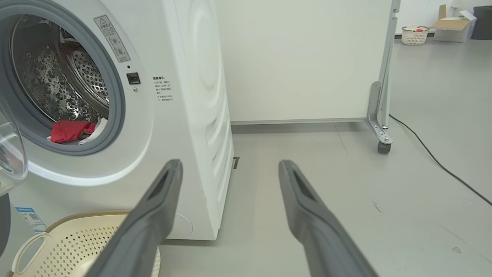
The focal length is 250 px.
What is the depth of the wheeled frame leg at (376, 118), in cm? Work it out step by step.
Actual size ≈ 26.1 cm
Edges: (371, 90), (383, 153)
Apparent size = √((383 − 371)² + (153 − 90)²) = 64 px
Distance from the camera = focal length × actual size ÷ apparent size = 250 × 26.1 ÷ 64 = 102.0 cm
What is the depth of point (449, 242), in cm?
58.3
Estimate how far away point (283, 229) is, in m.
0.69
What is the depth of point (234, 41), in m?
0.94
